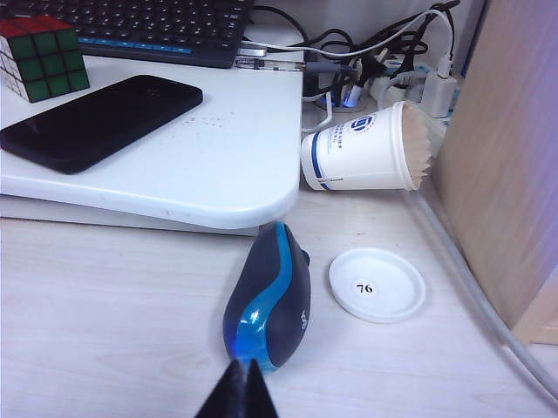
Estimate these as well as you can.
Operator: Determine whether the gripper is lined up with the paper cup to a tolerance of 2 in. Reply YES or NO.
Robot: NO
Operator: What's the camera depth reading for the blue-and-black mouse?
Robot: About 8.2 in.
